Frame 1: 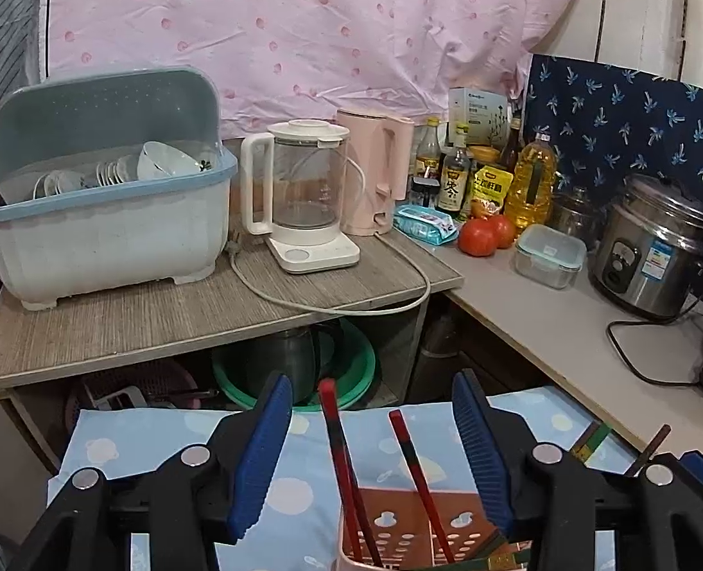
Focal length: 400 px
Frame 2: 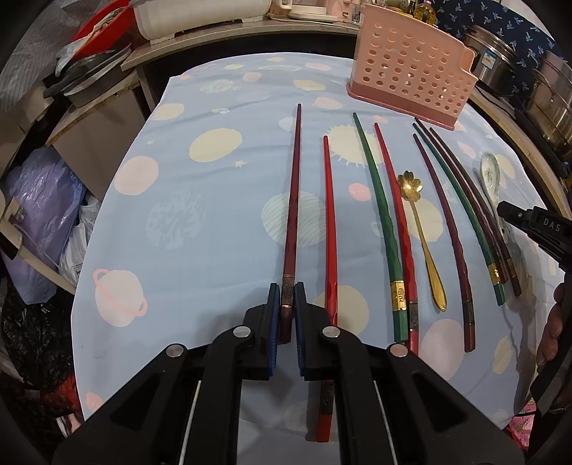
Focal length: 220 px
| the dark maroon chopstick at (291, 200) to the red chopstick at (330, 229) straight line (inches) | 1.4 |
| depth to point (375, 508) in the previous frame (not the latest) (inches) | 9.8 |
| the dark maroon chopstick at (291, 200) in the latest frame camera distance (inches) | 6.3 |
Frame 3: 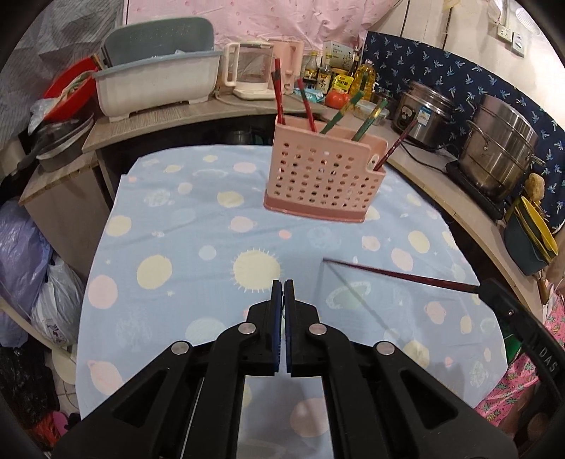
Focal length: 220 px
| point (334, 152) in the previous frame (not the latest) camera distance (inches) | 7.5 |
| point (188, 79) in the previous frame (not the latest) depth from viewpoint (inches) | 11.2 |
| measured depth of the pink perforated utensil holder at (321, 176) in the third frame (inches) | 12.4 |
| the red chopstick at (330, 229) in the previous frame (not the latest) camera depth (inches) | 5.8 |
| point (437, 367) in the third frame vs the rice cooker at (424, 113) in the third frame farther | rice cooker at (424, 113) in the third frame |
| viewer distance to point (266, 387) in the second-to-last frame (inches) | 3.9 |
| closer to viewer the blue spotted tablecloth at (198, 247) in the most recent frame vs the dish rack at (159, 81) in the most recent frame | blue spotted tablecloth |
